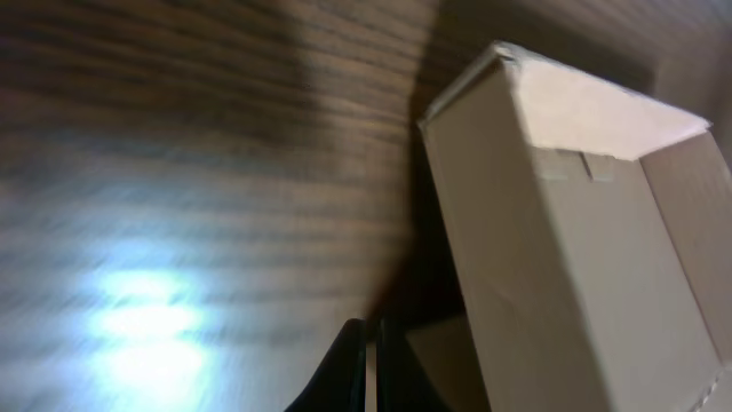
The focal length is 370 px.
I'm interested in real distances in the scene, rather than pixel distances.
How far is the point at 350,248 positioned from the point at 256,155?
56 mm

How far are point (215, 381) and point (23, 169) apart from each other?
0.09m

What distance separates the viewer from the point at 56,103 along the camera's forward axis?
8.1cm

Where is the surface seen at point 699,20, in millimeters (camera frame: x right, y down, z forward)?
(219, -123, 244)

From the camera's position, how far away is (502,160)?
0.344 ft

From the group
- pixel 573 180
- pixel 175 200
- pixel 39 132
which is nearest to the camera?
pixel 39 132

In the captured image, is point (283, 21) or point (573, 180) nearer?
point (283, 21)

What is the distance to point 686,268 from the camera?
218 mm

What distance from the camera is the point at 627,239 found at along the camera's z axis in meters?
0.19

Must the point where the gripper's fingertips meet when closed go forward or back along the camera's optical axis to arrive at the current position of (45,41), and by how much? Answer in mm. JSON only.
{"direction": "back", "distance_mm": 19}

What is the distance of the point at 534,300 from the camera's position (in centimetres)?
9.9

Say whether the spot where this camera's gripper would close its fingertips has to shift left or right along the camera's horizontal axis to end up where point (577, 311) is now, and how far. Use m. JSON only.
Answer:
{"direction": "right", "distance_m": 0.052}

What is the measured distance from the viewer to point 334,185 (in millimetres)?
132

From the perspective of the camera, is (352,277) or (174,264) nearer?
(174,264)

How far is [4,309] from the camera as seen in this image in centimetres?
9.1

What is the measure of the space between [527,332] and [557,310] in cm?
1.1

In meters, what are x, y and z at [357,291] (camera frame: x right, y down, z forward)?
(-0.005, 0.037, 0.161)

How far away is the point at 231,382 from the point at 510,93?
14.1cm

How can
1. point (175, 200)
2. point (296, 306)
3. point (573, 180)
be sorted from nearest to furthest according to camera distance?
point (175, 200), point (296, 306), point (573, 180)

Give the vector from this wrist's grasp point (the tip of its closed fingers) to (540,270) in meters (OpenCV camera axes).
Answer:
(0.046, -0.017, 0.002)

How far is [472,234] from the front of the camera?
0.12 m

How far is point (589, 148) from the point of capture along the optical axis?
19.0 centimetres

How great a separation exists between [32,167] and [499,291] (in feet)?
0.40

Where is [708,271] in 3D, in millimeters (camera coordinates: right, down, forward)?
(195, 37, 211)

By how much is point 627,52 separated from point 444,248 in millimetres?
157

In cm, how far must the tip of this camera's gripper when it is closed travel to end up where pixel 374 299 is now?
7.5

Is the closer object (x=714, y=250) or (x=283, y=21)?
(x=283, y=21)
